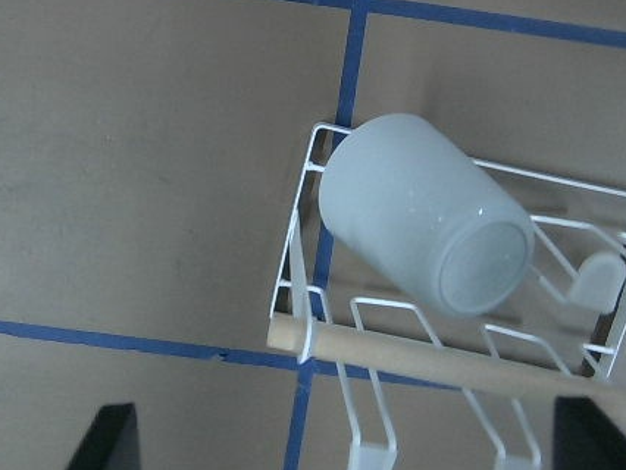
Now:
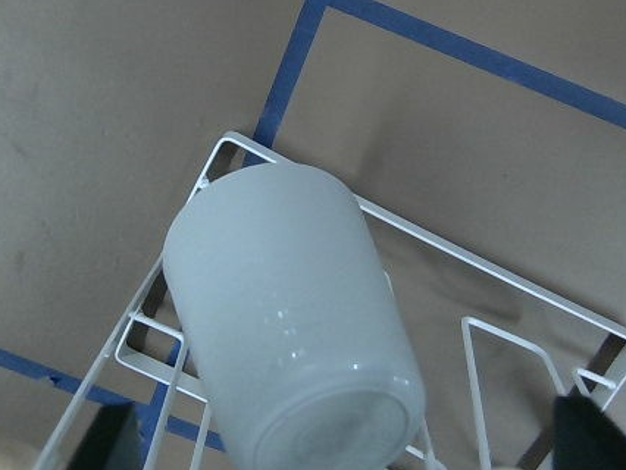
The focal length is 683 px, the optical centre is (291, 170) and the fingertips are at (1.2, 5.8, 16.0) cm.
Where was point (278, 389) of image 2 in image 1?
[439, 239]
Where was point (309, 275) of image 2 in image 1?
[431, 174]
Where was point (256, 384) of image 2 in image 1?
[423, 242]
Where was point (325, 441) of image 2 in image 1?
[479, 267]
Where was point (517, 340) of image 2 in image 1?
[571, 223]
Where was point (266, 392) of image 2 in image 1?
[432, 244]
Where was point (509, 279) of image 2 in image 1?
[551, 178]
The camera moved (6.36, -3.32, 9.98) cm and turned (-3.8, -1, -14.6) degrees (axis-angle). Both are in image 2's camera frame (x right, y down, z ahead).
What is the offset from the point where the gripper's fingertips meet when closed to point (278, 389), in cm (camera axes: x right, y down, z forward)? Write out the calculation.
Same point in image 1: (439, 239)
Lens distortion: small
Without the rotation = (439, 239) rotated by (3.8, 1, 14.6) degrees = (434, 231)
Shift in y = 231 − 389 = -158 px
Pixels from centre = 231 − 170 = 61 px
Depth = (focal length × move down − pixels from centre × move ahead) ÷ shift = (683 × (-3.32) − 61 × 9.98) ÷ (-158) = (-2267.56 − 608.78) ÷ (-158) = -2876.34 ÷ (-158) = 18.2 cm
Right of the camera = (x − centre x) × depth ÷ focal length = (278 − 291) × 18.2 ÷ 683 = -0.3 cm
Down from the camera = (y − centre y) × depth ÷ focal length = (389 − 170) × 18.2 ÷ 683 = 5.8 cm
From the fingertips = (right, down, depth) − fingertips = (-0.3, 5.8, 18.2) − (1.2, 5.8, 16.0) = (-1.5, 0.0, 2.2) cm
Between the fingers? no
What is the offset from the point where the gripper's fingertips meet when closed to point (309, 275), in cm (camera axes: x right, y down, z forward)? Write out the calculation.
Same point in image 1: (431, 174)
Lens distortion: small
Without the rotation = (431, 174) rotated by (3.8, 1, 14.6) degrees = (444, 166)
Shift in x = 444 − 309 = 135 px
Pixels from centre = 444 − 291 = 153 px
Depth = (focal length × move right − pixels from centre × move ahead) ÷ shift = (683 × 6.36 − 153 × 9.98) ÷ 135 = (4343.88 − 1526.94) ÷ 135 = 2816.94 ÷ 135 = 20.9 cm
Right of the camera = (x − centre x) × depth ÷ focal length = (309 − 291) × 20.9 ÷ 683 = 0.6 cm
Down from the camera = (y − centre y) × depth ÷ focal length = (275 − 170) × 20.9 ÷ 683 = 3.2 cm
From the fingertips = (right, down, depth) − fingertips = (0.6, 3.2, 20.9) − (1.2, 5.8, 16.0) = (-0.6, -2.6, 4.9) cm
Between the fingers? no
